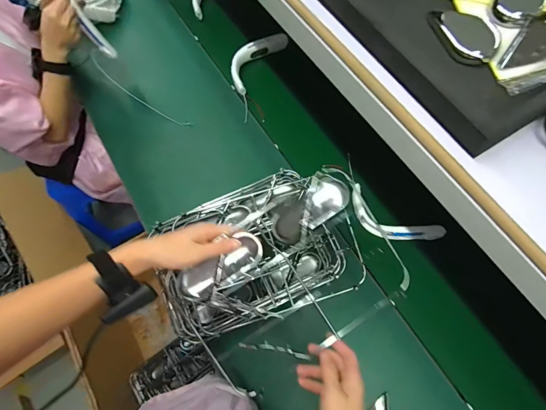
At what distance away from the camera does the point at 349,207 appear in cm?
75.3

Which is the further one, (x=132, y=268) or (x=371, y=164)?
(x=371, y=164)

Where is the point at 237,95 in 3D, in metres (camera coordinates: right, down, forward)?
(-0.100, -0.317, 0.941)

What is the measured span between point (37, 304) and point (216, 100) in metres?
0.71

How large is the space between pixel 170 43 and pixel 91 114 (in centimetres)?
35.9

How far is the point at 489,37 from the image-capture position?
0.32 metres

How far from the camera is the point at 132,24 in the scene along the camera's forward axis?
111.4 centimetres

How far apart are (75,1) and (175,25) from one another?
35.4 cm

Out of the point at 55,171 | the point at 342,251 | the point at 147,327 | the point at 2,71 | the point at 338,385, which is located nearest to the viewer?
the point at 338,385

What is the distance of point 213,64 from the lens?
1050 mm

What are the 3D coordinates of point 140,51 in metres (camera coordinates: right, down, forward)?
(-0.417, -0.485, 1.063)

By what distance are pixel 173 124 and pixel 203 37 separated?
0.39 metres

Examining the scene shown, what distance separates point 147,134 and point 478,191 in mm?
836

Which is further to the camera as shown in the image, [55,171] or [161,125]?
[55,171]

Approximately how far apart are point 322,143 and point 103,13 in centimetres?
82.9

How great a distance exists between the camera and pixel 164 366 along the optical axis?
4.058ft

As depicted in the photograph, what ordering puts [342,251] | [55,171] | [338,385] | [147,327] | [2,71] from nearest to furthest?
[338,385], [342,251], [2,71], [55,171], [147,327]

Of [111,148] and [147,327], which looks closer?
[111,148]

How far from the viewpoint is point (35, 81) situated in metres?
0.89

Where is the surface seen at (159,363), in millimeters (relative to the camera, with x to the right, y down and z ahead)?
(-444, 629, 1238)

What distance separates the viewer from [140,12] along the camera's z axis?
1.14 meters

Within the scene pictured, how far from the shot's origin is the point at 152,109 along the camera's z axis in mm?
914

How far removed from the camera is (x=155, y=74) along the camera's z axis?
1011mm
